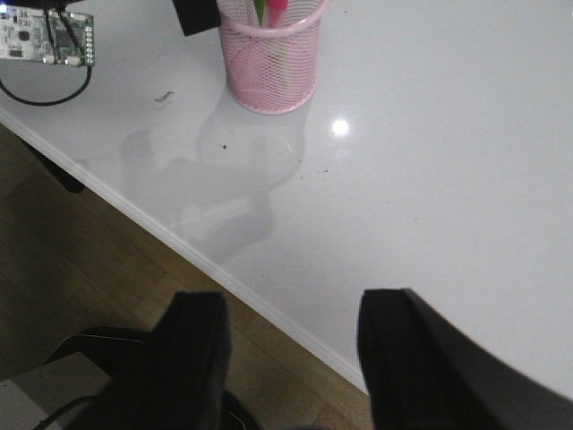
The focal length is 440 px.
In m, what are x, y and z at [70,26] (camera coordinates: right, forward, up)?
(-0.128, 0.267, 0.107)

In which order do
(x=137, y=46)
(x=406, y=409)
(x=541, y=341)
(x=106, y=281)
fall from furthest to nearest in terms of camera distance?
(x=106, y=281), (x=137, y=46), (x=541, y=341), (x=406, y=409)

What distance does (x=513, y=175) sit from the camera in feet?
1.20

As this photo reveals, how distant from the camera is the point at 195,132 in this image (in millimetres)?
383

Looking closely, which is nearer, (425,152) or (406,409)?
(406,409)

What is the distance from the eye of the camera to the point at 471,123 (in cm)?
38.5

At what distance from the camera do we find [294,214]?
353 mm

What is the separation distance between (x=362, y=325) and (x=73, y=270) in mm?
1181

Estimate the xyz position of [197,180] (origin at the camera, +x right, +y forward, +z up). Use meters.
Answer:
(-0.071, 0.365, 0.020)

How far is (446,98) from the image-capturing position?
0.39 m

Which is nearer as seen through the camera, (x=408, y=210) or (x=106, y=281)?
(x=408, y=210)

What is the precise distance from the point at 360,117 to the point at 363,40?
0.281 ft

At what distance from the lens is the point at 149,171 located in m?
0.37

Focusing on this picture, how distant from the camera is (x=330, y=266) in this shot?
33.7 cm

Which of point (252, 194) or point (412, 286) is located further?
point (252, 194)

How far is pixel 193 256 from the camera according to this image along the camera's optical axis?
34.1 cm

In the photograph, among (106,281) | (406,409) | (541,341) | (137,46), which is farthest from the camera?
(106,281)

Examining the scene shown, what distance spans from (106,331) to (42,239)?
32.6 cm

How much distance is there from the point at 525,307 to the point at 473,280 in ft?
0.13

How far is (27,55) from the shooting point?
10.48 inches

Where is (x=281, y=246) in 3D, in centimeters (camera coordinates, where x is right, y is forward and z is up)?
(-0.2, 34.3, -3.3)

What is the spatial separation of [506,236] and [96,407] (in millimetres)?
339

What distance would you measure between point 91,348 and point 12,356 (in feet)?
0.91
